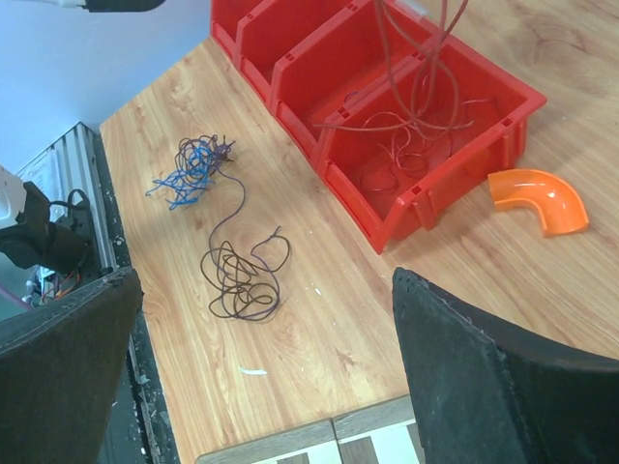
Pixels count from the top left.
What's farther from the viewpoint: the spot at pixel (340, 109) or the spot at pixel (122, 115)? the spot at pixel (122, 115)
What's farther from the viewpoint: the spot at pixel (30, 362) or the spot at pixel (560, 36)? the spot at pixel (560, 36)
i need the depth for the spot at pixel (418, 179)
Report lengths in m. about 0.440 meters
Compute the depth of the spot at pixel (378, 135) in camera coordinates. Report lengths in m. about 0.446 meters
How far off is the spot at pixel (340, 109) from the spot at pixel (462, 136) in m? about 0.131 meters
